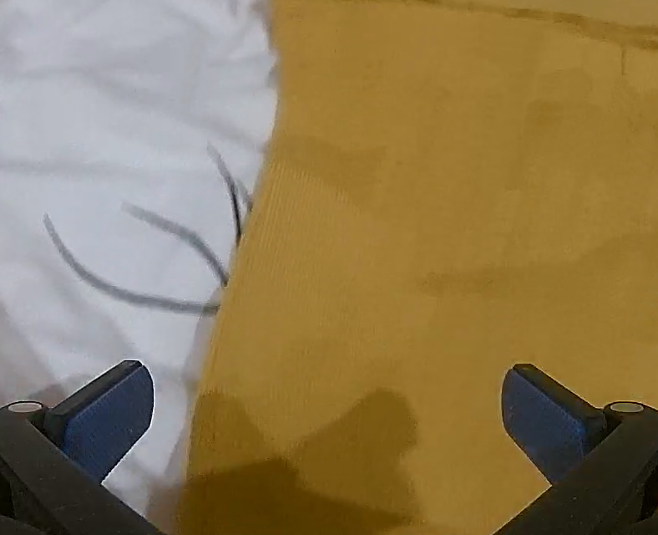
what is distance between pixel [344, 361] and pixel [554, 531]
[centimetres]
11.9 cm.

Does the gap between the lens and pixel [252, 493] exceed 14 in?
No.

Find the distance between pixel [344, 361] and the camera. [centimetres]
18.4 cm.

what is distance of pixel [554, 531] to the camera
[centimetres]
6.7 cm.

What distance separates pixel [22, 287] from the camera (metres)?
0.188 m.

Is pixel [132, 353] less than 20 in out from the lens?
Yes.

